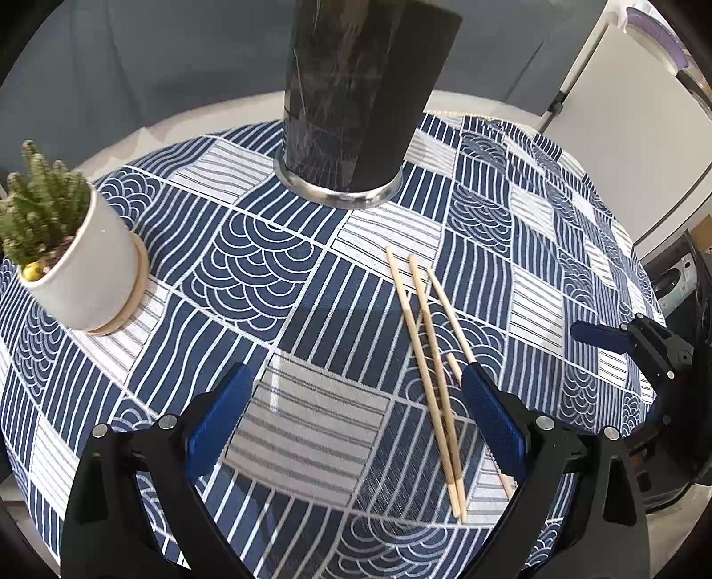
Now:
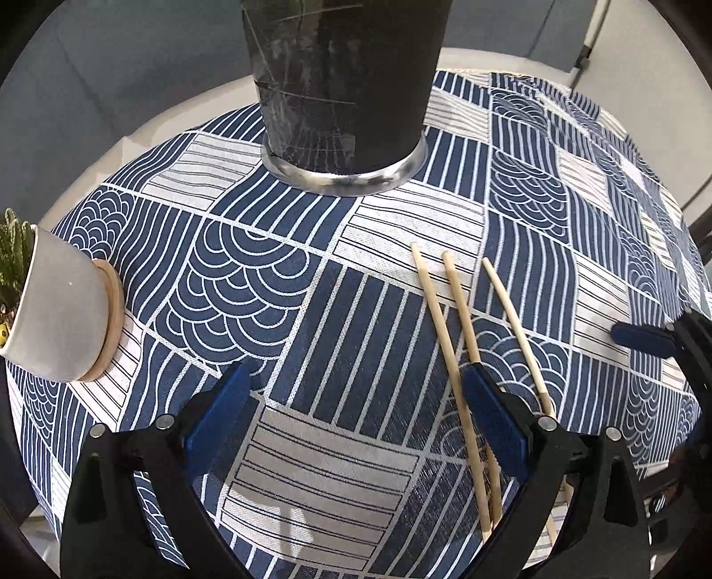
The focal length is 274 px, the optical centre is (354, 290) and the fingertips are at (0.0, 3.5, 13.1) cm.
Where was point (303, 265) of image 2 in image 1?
[308, 253]
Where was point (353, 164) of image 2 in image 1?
[349, 185]
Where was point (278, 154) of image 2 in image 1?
[291, 169]
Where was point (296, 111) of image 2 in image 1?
[315, 139]
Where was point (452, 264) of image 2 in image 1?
[415, 264]
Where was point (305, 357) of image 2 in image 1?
[306, 318]
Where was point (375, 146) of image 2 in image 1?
[367, 173]
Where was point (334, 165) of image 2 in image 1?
[334, 183]
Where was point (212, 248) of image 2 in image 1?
[236, 233]
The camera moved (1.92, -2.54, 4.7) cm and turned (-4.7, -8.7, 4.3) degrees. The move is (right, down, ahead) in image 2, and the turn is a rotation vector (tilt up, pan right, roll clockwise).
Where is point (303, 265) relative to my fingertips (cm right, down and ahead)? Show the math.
In image 1: (308, 253)
Lens distortion: small
Without the rotation = (308, 253) rotated by (4.7, 8.7, -4.3) degrees = (346, 233)
Shift in x = 346 - 303 = 43 px
Pixels from centre = 346 - 354 = -8 px
Depth = (focal length · move right - pixels from centre · move ahead) / shift = (274 · 1.92 - (-8) · 4.7) / 43 = (526.08 - (-37.6)) / 43 = 563.68 / 43 = 13.1 cm
Right of the camera = (x - centre x) · depth / focal length = (303 - 354) · 13.1 / 274 = -2.4 cm
Down from the camera = (y - centre y) · depth / focal length = (265 - 290) · 13.1 / 274 = -1.2 cm
Offset = (right, down, depth) - fingertips = (-2.4, -1.2, 13.1) - (0.0, 3.5, 13.1) = (-2.4, -4.7, 0.0) cm
Is that point where the fingertips would close? no
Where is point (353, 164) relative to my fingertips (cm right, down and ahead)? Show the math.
In image 1: (349, 185)
Lens distortion: small
Without the rotation = (349, 185) rotated by (4.7, 8.7, -4.3) degrees = (382, 157)
Shift in x = 382 - 353 = 29 px
Pixels from centre = 382 - 354 = 28 px
Depth = (focal length · move right - pixels from centre · move ahead) / shift = (274 · 1.92 - 28 · 4.7) / 29 = (526.08 - 131.6) / 29 = 394.48 / 29 = 13.6 cm
Right of the camera ≈ -0.1 cm
Down from the camera ≈ -6.7 cm
Offset = (right, down, depth) - fingertips = (-0.1, -6.7, 13.6) - (0.0, 3.5, 13.1) = (-0.1, -10.2, 0.5) cm
Is that point where the fingertips would close? no
